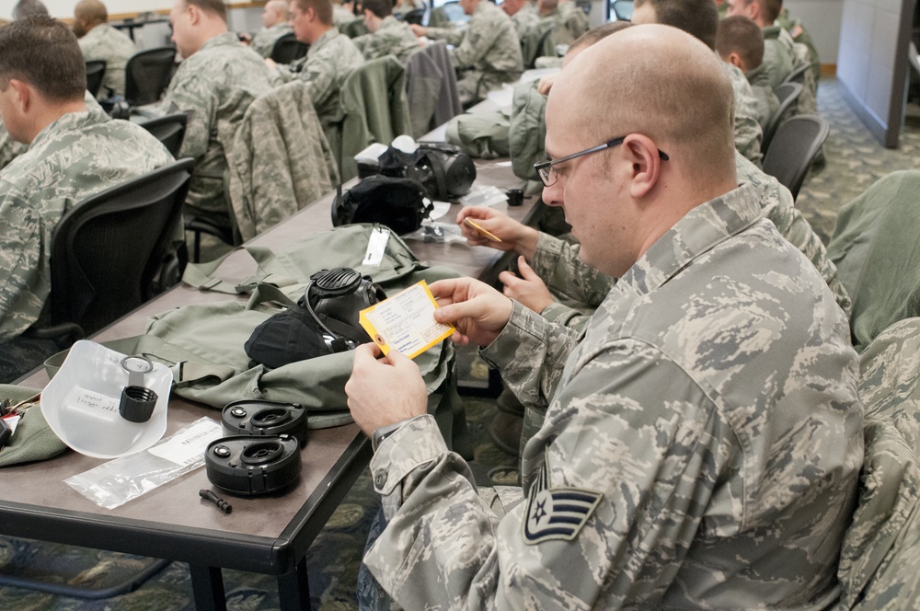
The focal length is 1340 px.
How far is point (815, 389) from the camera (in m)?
1.359
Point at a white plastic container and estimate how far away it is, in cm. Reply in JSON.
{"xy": [99, 401], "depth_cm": 167.7}
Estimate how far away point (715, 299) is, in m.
1.362
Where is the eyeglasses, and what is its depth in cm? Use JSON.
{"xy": [549, 164], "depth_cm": 153.6}
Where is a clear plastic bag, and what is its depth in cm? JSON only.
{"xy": [147, 466], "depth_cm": 161.6}
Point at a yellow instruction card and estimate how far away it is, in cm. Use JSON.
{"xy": [405, 321], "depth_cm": 177.4}
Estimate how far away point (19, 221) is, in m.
2.318
